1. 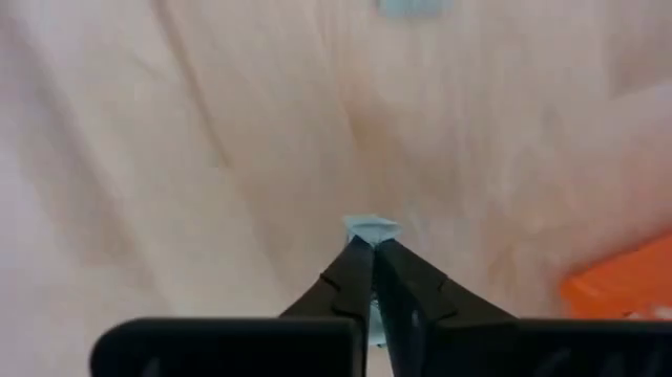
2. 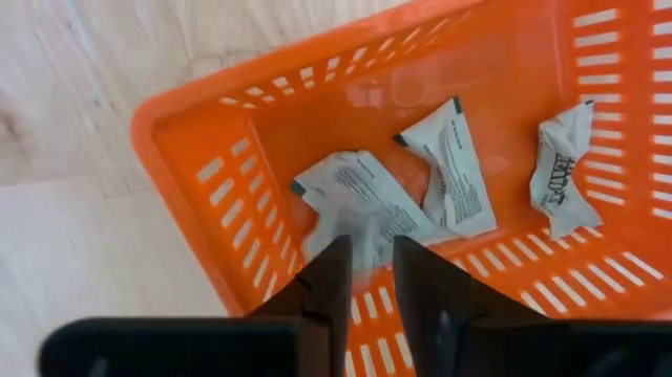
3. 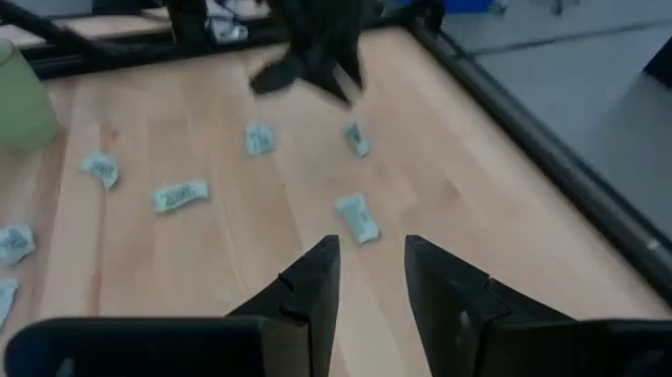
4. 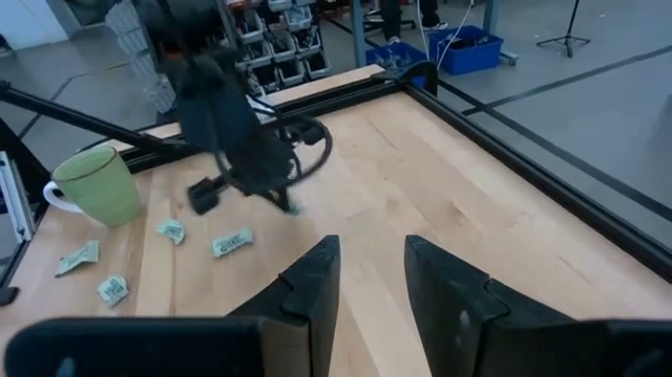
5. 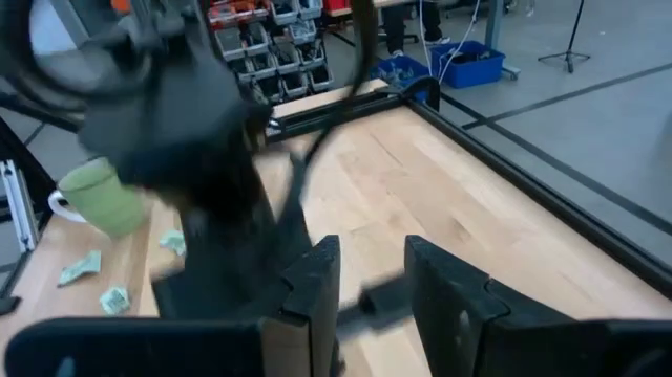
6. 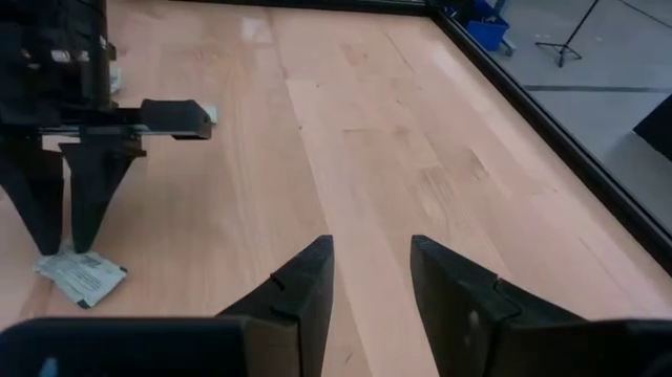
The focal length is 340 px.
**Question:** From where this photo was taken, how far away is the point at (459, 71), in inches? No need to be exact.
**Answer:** About 20 inches

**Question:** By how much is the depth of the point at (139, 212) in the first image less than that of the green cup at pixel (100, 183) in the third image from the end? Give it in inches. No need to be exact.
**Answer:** 13 inches

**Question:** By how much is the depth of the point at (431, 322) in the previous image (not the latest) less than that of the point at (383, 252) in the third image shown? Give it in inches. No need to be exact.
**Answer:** 10 inches

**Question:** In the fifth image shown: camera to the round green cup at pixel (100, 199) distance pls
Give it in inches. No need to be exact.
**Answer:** About 19 inches

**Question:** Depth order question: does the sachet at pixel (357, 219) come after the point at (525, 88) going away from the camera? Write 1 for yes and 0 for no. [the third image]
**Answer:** 0

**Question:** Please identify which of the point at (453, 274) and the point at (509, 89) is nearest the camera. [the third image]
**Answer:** The point at (453, 274)

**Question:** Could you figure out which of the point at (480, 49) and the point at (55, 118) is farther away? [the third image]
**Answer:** The point at (480, 49)

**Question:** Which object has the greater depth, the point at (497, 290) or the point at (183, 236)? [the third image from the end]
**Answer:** The point at (183, 236)

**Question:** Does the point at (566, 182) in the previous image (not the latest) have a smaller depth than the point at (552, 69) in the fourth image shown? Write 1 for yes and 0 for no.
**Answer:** 1

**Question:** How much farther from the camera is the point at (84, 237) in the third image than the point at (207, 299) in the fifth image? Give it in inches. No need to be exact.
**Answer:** 8 inches

